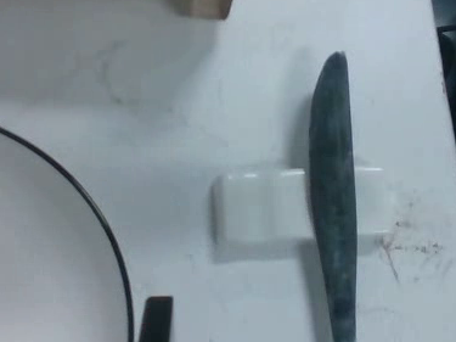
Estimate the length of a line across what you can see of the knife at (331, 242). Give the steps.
Real size ≈ 1.6 cm
Endpoints: (318, 243), (357, 242)
Size in the image = √((357 − 318)² + (243 − 242)²) = 39 px
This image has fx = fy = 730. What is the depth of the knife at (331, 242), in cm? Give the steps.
Distance from the camera = focal length × real size ÷ size in the image = 730 × 1.6 ÷ 39 = 29.9 cm
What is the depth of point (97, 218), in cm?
30.4
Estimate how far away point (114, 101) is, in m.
0.320
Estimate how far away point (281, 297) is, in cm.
30.7
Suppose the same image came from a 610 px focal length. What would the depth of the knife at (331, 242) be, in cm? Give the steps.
Distance from the camera = focal length × real size ÷ size in the image = 610 × 1.6 ÷ 39 = 25.0 cm
